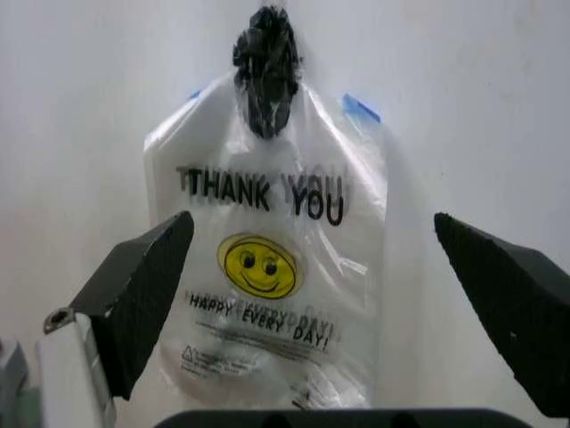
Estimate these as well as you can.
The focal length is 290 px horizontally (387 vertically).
lens-to-spot at pixel (100, 91) distance: 19.1 inches.
the spot at pixel (539, 114) distance from viewpoint: 13.6 inches.
the spot at pixel (321, 348)–the spot at pixel (193, 183) distance: 9.9 inches.
camera-to-spot at pixel (193, 183) distance: 16.8 inches.
camera range to the spot at pixel (314, 242): 15.1 inches.
lens-to-spot at pixel (227, 177) distance: 16.4 inches.
